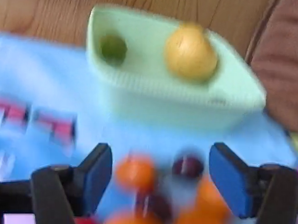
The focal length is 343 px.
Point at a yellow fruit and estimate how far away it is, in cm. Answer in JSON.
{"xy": [190, 52], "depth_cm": 37.8}
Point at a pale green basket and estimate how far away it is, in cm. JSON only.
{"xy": [184, 98], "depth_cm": 27.7}
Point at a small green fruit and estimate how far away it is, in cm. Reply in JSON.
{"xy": [112, 48], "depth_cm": 39.1}
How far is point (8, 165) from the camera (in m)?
0.216
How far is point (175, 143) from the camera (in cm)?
30.1
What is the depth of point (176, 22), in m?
0.453
